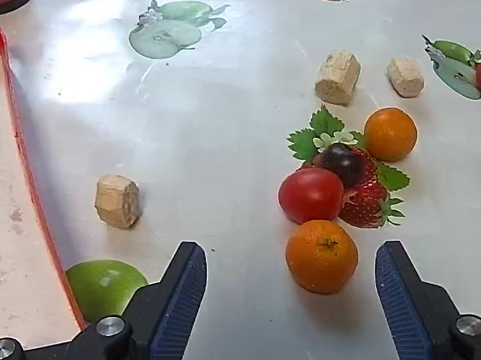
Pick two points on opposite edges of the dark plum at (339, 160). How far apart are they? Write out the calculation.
Actual size: about 2.7 cm
Edges: (324, 149), (361, 177)
Size in the image = sqrt((361 - 324)^2 + (177 - 149)^2) = 46 px
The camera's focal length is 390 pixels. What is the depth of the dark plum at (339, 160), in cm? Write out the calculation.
Depth = focal length * actual size / size in the image = 390 * 2.7 / 46 = 22.9 cm
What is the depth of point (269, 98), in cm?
27.4
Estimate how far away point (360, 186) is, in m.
0.238
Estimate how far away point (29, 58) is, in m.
0.265
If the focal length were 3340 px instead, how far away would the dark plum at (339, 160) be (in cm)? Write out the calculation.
Depth = focal length * actual size / size in the image = 3340 * 2.7 / 46 = 196.0 cm
